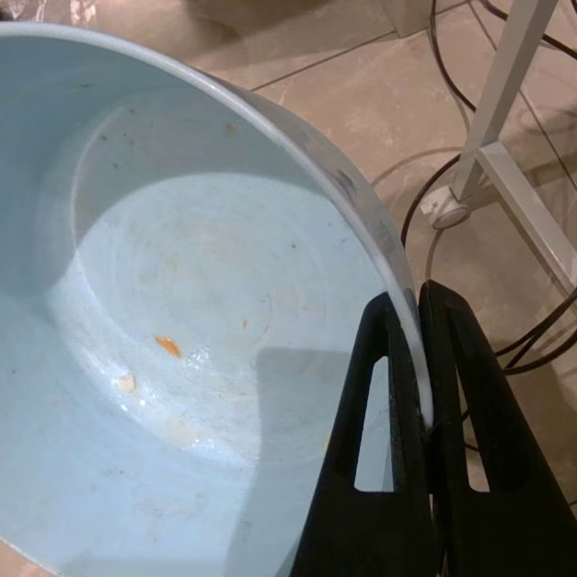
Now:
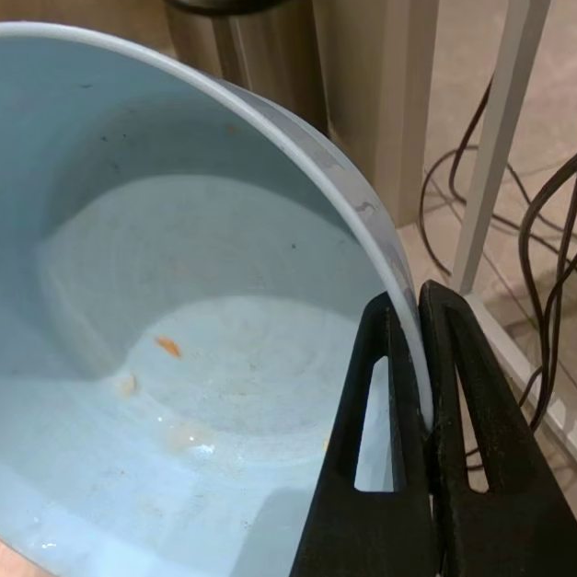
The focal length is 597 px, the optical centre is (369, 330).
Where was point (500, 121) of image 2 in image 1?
out of view
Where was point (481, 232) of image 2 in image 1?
[520, 65]
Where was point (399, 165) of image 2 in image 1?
out of view
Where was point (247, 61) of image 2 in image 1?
out of view
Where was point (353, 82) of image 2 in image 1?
out of view
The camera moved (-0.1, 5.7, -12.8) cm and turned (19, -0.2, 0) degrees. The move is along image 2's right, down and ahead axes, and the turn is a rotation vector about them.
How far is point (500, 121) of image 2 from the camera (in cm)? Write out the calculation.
Same point in image 1: out of view, so can't triangulate
Depth ≈ 47.6 cm
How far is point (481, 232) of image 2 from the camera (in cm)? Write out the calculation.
Same point in image 1: (520, 65)
Lens distortion: small
With the camera's turn undone = (520, 65) rotated by (-19, 0.2, 0) degrees = (510, 278)
Disparity in y = 278 − 232 = 46 px
Pixels from centre = 278 − 330 = -52 px
Depth = (focal length × move down − pixels from centre × move ahead) / disparity = (597 × 5.7 − (-52) × (-12.8)) / 46 = (3402.9 − 665.6) / 46 = 2737.3 / 46 = 59.5 cm
